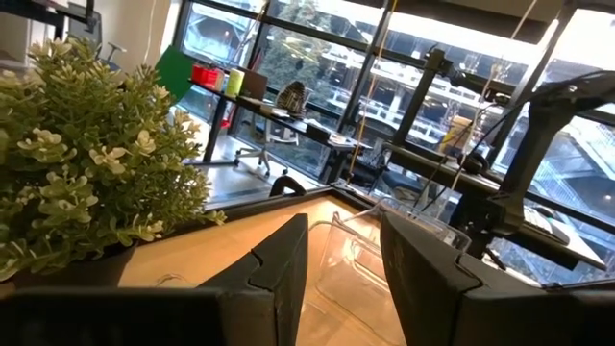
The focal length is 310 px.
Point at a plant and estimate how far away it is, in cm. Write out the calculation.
Pixel: (99, 186)
Opposite edges: (52, 43), (111, 244)
Span in the image = sqrt((111 - 52)**2 + (244 - 43)**2) = 209 px
Actual span ~ 13.3 cm
Depth = focal length * actual span / span in the image = 310 * 13.3 / 209 = 19.7 cm
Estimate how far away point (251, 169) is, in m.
3.72
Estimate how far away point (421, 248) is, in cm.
7.8
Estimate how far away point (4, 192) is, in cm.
17.1
